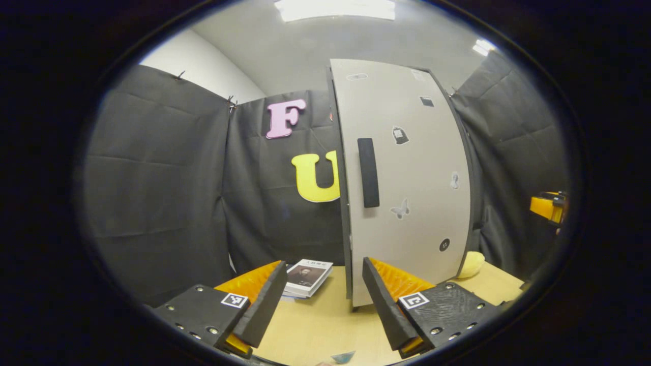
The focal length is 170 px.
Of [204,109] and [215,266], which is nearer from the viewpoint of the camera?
[215,266]

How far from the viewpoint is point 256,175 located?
104.6 centimetres

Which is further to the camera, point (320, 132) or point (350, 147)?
point (320, 132)

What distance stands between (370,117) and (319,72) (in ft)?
8.757

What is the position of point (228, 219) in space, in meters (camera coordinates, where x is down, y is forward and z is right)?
(0.286, 0.981, -0.676)

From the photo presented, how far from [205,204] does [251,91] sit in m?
2.359

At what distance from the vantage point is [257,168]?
1052mm

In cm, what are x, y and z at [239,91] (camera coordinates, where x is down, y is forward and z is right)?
(-156.9, 179.9, -124.6)

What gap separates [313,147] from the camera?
1026 mm

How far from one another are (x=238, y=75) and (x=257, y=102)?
148.5 centimetres

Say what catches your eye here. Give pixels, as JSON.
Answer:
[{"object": "wooden table", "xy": [315, 330]}]

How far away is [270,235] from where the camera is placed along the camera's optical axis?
99.7 cm

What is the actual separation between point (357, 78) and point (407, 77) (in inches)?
6.85

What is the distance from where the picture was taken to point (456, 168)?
0.331 metres

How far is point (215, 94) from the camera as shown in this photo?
0.978 meters

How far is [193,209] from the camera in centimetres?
73.9

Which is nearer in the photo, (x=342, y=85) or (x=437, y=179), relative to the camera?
(x=437, y=179)

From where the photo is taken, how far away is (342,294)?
1.852ft
